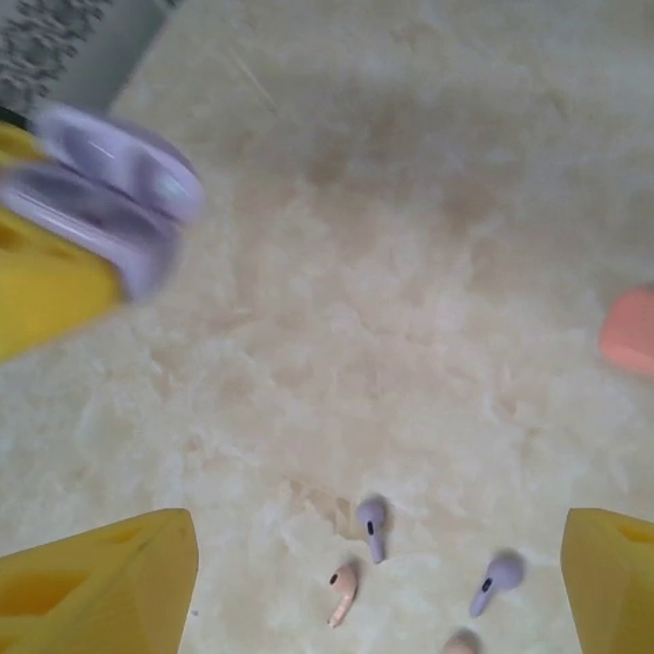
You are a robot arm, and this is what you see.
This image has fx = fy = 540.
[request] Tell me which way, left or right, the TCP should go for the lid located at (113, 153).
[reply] Left.
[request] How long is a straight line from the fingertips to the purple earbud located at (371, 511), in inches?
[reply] Approximately 9.0 inches.
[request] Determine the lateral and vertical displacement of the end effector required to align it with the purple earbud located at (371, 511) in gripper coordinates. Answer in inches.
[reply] 0.1 inches left, 6.2 inches down.
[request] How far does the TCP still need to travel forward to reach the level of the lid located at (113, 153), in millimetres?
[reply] Approximately 91 millimetres.
